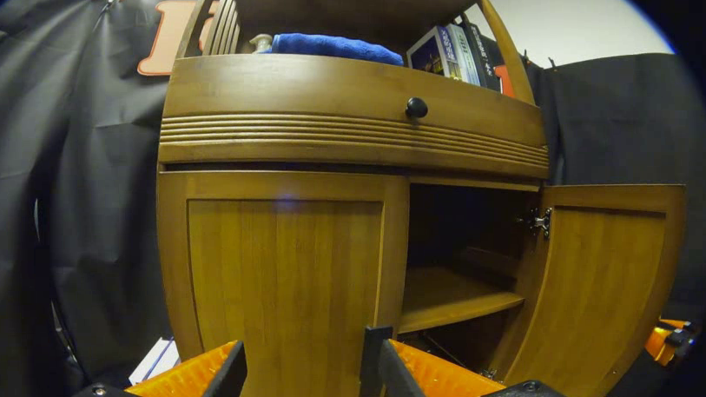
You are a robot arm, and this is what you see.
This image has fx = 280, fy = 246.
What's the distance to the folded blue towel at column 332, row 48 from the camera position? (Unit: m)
0.301
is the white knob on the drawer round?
the knob is round, but it's black, not white.
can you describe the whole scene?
a brown wooden cabinet stands in front of dark curtains, with a drawer above two doors, and the right door is swung open to show a shelf inside. on top of it there's a blue cloth and some books. the gripper's orange and black fingers poke in at the bottom of the view.
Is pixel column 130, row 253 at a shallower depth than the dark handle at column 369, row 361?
No
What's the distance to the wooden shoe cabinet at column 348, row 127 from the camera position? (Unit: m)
0.277
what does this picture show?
a wooden cabinet with one door open and one closed, seen from just behind a gripper with orange and black fingers.
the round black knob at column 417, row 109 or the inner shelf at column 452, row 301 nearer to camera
round black knob
